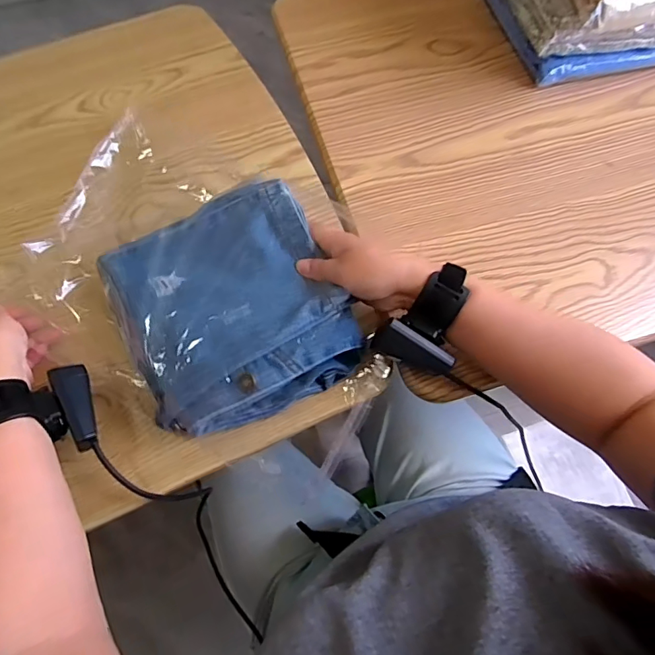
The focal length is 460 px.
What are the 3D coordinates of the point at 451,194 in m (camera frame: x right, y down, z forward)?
(0.140, -0.150, 0.519)

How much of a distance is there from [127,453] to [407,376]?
10.71 inches

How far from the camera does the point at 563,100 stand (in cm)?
58.3

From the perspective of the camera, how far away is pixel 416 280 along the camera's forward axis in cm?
38.5

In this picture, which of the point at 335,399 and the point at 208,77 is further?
the point at 208,77

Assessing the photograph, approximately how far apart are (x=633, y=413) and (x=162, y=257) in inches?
16.20

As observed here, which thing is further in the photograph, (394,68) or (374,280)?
(394,68)

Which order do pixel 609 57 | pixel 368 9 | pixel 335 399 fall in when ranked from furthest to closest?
pixel 368 9, pixel 609 57, pixel 335 399

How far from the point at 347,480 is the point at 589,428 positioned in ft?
1.887

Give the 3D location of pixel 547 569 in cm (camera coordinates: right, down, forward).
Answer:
(11.5, 12.7, 24.2)

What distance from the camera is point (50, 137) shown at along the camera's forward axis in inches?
21.87

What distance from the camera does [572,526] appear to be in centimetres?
26.5

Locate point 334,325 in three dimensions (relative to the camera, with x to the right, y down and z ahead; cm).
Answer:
(0.6, -0.2, 41.2)

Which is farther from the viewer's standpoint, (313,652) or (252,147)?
(252,147)

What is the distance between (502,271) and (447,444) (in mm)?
254

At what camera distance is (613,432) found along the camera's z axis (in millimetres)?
360

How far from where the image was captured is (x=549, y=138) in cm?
55.3

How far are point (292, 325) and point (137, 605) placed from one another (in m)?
0.939

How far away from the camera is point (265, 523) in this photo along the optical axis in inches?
23.40

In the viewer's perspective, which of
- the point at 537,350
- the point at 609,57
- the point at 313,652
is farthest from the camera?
the point at 609,57

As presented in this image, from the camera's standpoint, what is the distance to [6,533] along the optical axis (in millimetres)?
282

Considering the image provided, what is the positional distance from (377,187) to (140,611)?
102.3 centimetres

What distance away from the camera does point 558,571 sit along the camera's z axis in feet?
0.775
